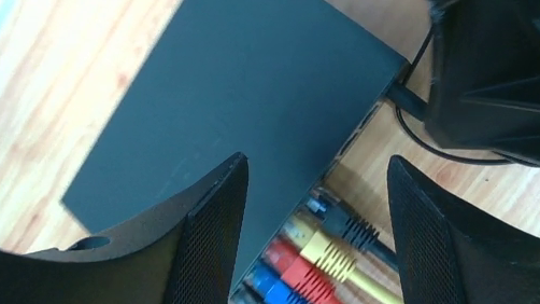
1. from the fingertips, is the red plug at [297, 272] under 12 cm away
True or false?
True
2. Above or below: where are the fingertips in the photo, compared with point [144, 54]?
Below
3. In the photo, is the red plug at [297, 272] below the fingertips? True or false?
True
